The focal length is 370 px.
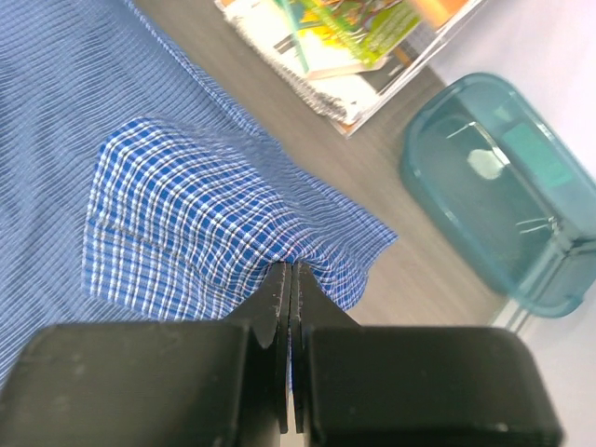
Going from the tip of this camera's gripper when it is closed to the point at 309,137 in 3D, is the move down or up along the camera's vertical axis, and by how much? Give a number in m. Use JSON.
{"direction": "up", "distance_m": 0.151}

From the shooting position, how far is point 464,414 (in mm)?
30

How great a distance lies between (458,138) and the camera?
0.631m

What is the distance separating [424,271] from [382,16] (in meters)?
0.389

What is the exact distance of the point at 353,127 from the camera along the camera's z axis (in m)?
0.561

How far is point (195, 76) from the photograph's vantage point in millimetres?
523

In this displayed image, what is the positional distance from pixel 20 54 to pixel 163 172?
0.488 m

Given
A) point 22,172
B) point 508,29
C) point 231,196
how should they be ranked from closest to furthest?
point 231,196
point 22,172
point 508,29

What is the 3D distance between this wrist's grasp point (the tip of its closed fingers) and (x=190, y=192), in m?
0.057

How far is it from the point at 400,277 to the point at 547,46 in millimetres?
383

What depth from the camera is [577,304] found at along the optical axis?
0.527 m

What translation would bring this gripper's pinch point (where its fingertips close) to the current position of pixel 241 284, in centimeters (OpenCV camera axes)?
(-2.2, 0.9, 0.9)

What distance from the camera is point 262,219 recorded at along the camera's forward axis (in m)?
0.157

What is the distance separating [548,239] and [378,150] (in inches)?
13.81

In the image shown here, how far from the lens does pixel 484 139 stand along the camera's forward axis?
2.110 ft

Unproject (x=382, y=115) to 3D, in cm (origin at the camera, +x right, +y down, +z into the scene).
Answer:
(13.8, -17.8, 60.5)

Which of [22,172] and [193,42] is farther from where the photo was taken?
[193,42]

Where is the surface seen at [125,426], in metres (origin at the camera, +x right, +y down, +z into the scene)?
(-0.014, 0.016, 0.029)

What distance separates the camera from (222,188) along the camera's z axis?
0.546 ft

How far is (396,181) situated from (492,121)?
0.210m

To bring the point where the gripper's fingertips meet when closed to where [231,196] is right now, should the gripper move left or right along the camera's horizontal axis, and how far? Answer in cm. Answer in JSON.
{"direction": "left", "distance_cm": 2.8}

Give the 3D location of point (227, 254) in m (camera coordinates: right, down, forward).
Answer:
(-0.031, 0.014, 0.158)

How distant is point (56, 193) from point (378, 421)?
0.540 metres

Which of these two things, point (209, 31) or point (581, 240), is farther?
point (581, 240)

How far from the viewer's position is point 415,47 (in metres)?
0.593

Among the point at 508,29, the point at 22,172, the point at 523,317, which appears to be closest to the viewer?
the point at 22,172

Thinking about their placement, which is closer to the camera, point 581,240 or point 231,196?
point 231,196
